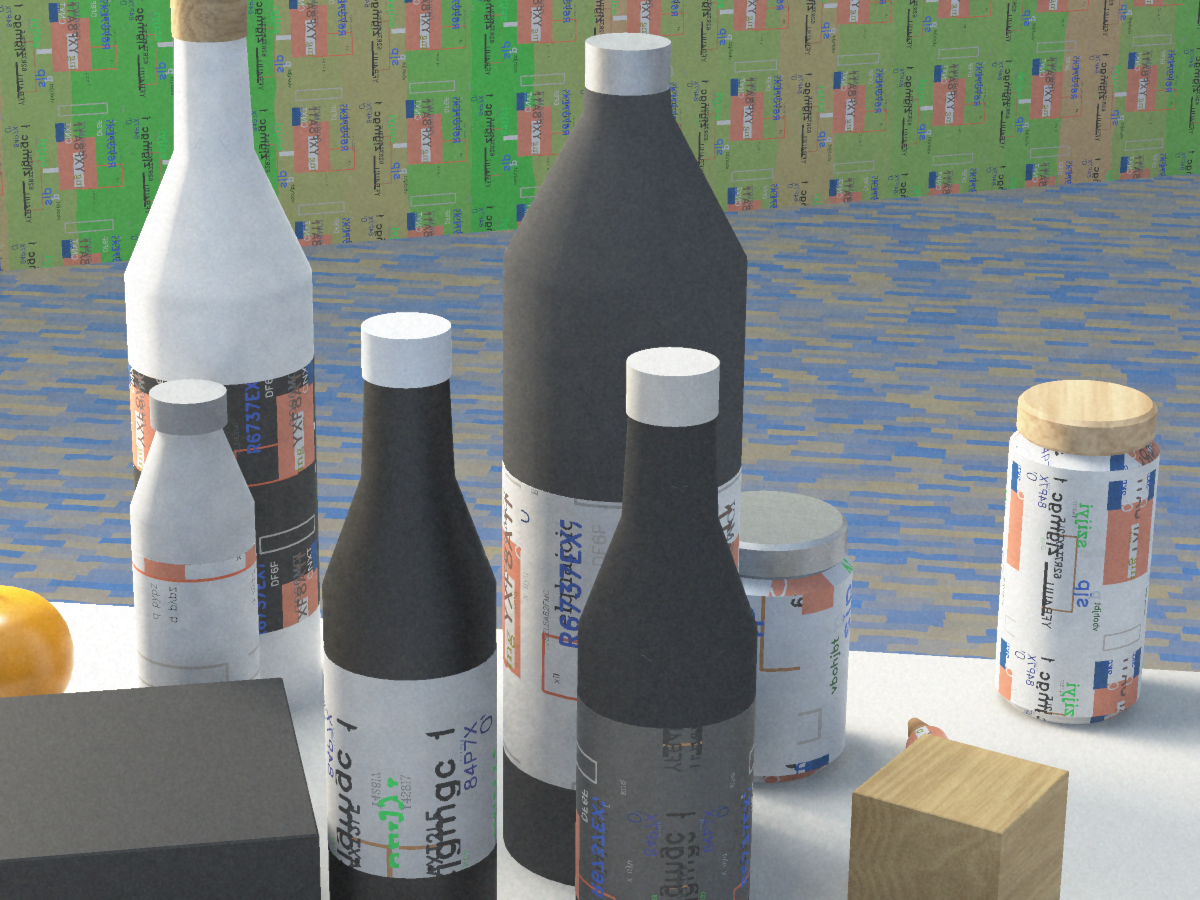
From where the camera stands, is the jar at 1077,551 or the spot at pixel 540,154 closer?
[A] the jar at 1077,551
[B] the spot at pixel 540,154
[A]

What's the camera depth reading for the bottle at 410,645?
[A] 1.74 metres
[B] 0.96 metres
[B]

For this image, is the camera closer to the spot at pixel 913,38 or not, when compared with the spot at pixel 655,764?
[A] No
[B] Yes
[A]

